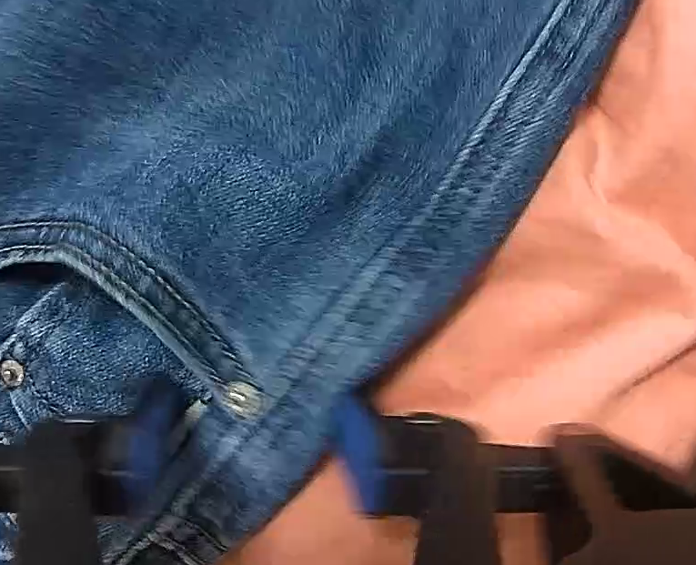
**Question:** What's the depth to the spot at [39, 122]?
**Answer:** 5.6 inches

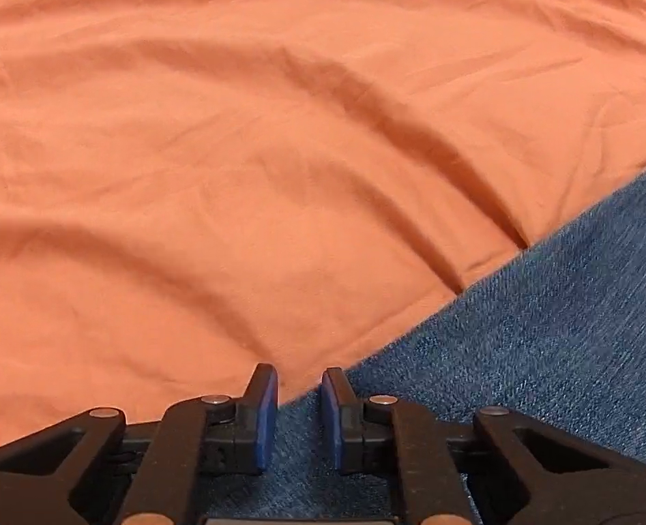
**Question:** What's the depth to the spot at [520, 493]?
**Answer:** 2.7 inches

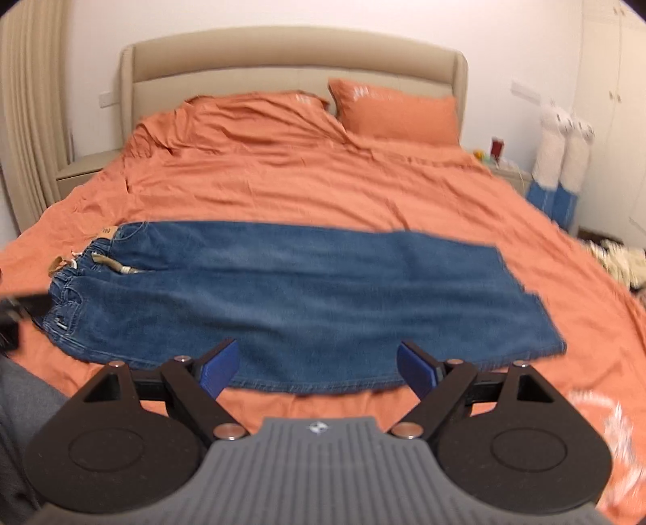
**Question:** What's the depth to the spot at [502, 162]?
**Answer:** 64.3 inches

